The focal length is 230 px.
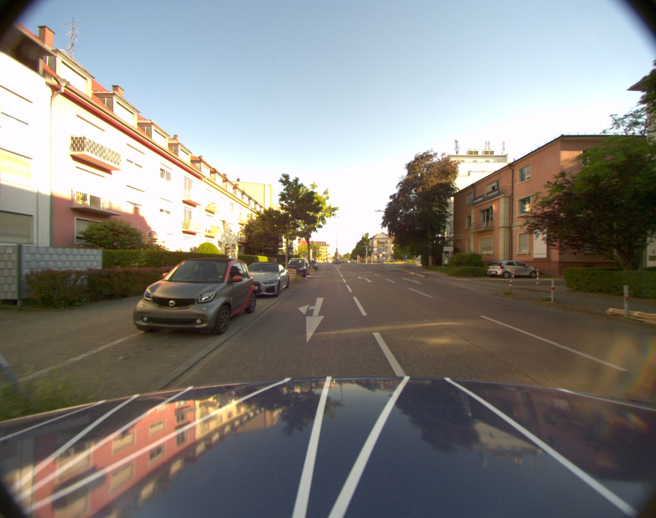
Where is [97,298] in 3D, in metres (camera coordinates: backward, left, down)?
(-7.15, 7.20, 1.15)

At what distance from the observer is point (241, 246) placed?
1467 inches

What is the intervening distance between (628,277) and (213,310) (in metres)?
13.9

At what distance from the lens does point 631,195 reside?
926 cm

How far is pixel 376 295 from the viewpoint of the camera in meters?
10.4

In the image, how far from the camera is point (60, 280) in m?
6.08

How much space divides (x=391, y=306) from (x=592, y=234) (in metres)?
9.30

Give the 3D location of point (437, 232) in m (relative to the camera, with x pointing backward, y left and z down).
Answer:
(-33.63, -15.75, -4.29)

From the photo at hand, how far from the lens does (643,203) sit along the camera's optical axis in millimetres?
8974

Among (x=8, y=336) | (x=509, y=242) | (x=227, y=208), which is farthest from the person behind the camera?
(x=227, y=208)

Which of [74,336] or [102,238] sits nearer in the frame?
[74,336]

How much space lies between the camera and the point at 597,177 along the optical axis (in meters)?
10.4

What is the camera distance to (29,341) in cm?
443

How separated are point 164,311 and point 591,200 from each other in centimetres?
1406

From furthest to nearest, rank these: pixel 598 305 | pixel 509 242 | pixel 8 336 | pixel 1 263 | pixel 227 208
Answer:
1. pixel 227 208
2. pixel 509 242
3. pixel 598 305
4. pixel 1 263
5. pixel 8 336

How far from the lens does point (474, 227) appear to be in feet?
94.7

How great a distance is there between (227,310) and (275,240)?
34023mm

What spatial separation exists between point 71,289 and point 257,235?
31892 mm

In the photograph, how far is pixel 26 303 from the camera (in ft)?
20.2

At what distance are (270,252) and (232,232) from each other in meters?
8.43

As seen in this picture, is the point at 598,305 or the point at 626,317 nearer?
the point at 626,317

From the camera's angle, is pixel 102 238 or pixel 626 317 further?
pixel 102 238

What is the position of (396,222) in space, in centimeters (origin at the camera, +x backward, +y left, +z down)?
(-3178, -926, -537)
